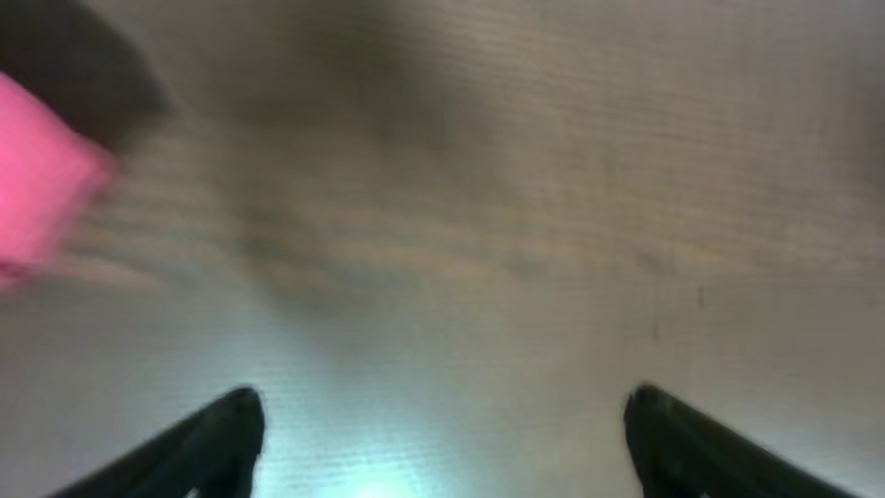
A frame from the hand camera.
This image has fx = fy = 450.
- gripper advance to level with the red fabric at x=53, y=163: 55mm
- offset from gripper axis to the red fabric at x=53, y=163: Left 113mm, up 38mm
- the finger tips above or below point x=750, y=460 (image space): Above
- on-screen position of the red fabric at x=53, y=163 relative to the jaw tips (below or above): Above
